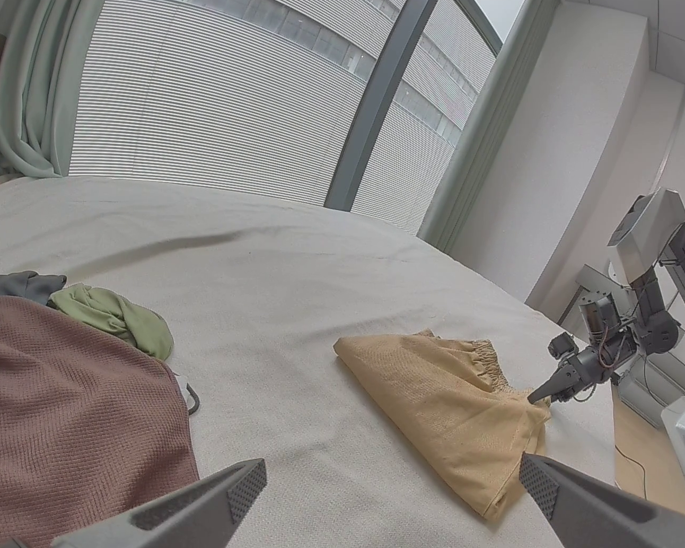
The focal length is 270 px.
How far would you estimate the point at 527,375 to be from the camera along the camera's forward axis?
441 millimetres

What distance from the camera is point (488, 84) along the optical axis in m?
1.609

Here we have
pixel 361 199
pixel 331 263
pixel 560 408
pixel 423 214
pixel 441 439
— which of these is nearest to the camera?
pixel 441 439

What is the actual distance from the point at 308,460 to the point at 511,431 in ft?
0.680

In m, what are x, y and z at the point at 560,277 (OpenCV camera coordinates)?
(2.002, -0.039, 2.084)

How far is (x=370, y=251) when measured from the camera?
0.887m

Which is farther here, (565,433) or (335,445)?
(565,433)

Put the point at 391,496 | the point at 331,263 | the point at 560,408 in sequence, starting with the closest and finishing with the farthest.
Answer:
1. the point at 391,496
2. the point at 560,408
3. the point at 331,263

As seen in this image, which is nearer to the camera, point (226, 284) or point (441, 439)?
point (441, 439)

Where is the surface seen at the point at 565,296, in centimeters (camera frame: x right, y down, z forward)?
(205.6, 13.3, 204.1)

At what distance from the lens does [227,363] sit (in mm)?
278

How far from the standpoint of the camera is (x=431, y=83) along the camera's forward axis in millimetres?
1497

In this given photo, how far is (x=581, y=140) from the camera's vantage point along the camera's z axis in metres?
1.496

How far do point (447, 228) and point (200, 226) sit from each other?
1852mm

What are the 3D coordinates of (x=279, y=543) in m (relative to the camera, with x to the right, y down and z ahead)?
(-0.052, 0.177, 0.131)

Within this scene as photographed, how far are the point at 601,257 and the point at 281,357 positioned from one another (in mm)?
2867

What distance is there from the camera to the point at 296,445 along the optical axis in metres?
0.211

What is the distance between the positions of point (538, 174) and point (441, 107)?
0.887 meters

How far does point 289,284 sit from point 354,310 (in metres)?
0.123

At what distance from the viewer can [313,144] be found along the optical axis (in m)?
1.430

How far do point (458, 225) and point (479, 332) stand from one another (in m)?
1.763

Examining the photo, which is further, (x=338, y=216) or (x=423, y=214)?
(x=423, y=214)

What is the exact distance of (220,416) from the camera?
21.9 centimetres
